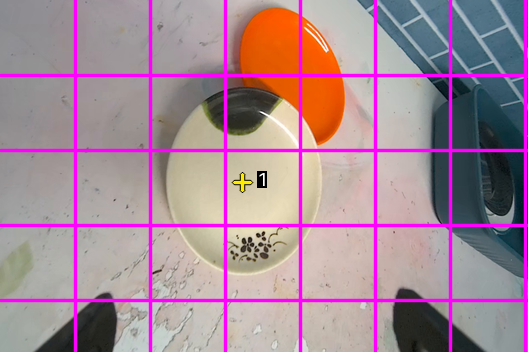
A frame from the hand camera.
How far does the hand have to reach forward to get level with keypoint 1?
16.1 cm
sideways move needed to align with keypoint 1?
0.8 cm left
